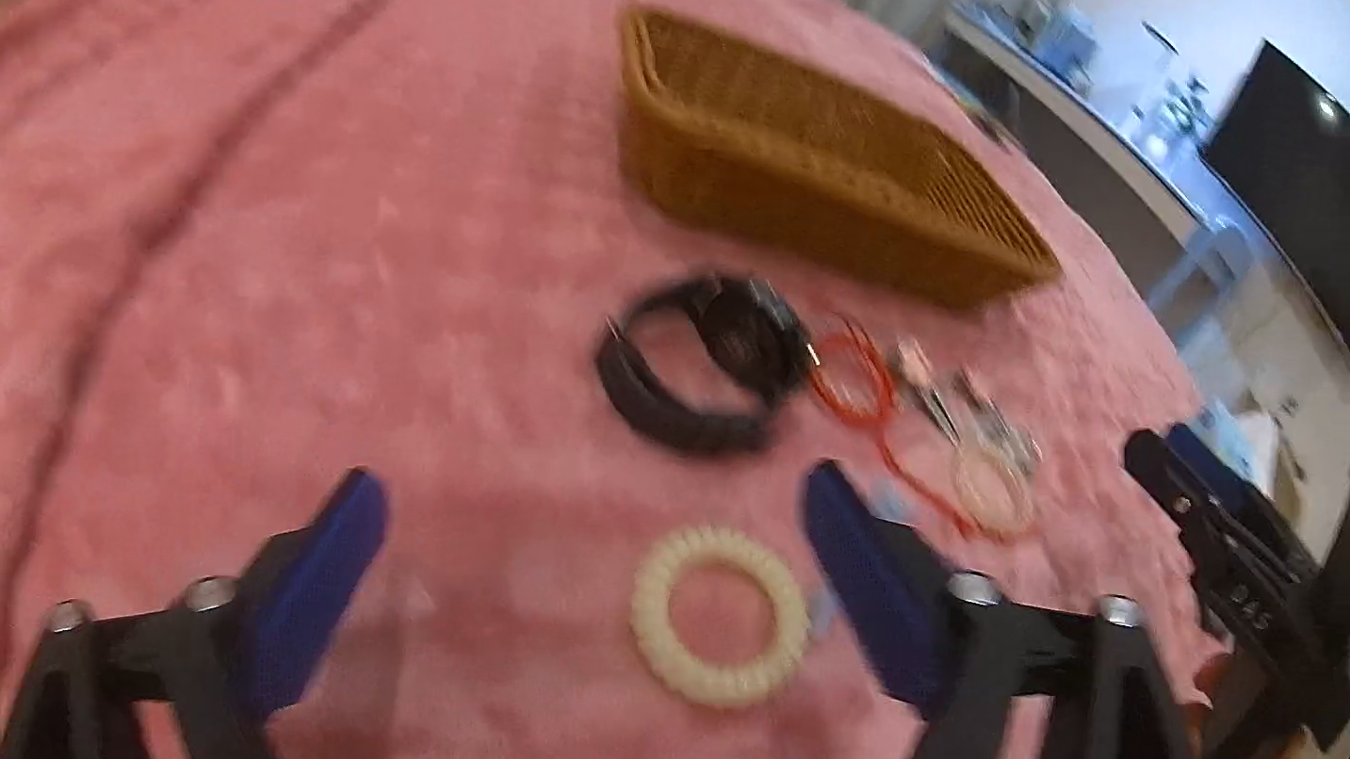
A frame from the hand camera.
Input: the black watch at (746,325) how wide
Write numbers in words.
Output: Seven centimetres.
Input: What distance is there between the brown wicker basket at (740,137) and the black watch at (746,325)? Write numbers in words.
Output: Eight centimetres.
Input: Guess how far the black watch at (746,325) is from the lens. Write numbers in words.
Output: Twenty centimetres.
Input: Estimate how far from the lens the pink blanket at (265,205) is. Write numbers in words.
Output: Twenty centimetres.
